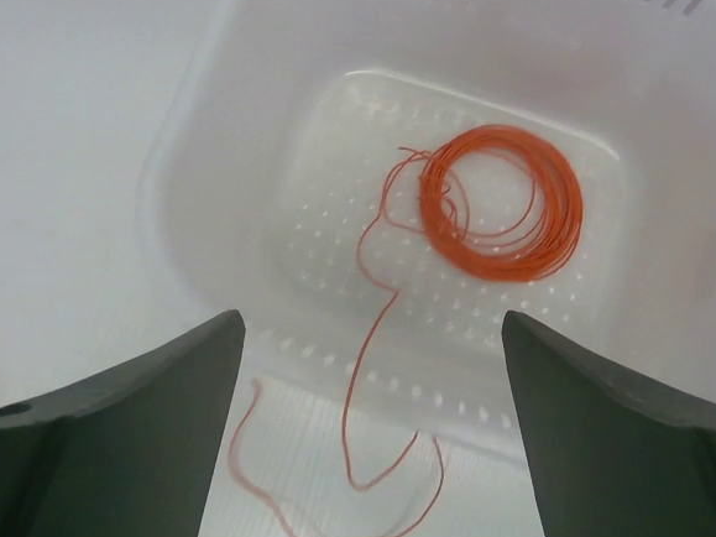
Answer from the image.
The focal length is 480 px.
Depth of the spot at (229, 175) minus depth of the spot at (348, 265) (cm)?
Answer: -7.4 centimeters
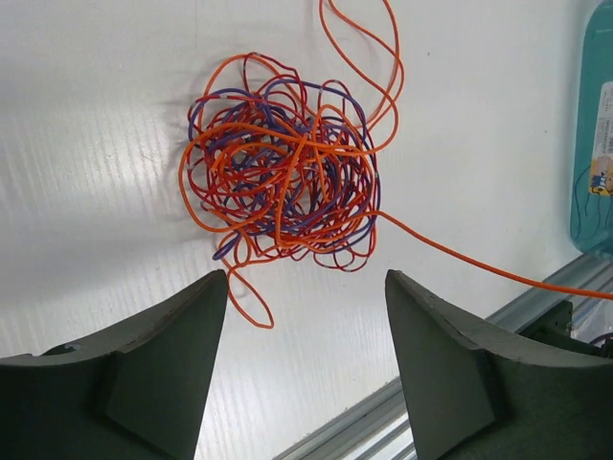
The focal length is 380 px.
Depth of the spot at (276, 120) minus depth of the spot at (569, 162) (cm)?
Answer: -23.7 centimeters
